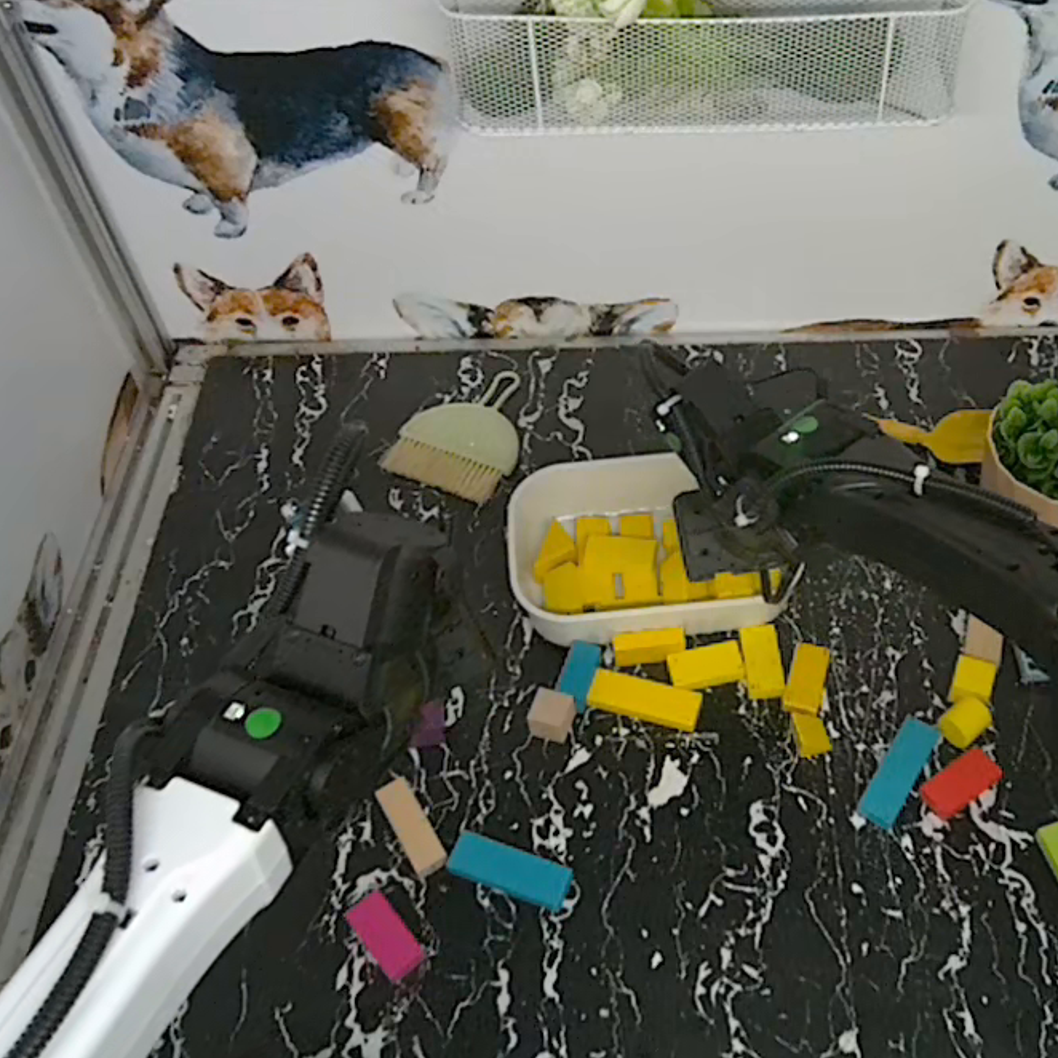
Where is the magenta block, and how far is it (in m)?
(374, 921), 0.861 m
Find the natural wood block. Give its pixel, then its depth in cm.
(417, 836), 89.8 cm
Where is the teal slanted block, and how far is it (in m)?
(895, 771), 0.929 m
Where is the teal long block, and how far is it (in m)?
(520, 873), 0.880 m
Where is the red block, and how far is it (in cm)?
(953, 791), 92.5 cm
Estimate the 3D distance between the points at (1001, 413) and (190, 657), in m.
0.72
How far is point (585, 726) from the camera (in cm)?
96.7
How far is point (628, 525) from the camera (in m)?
1.08
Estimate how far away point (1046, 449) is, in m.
0.99
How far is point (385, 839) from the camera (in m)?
0.90
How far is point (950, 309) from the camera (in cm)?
127.6
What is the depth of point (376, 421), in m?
1.18
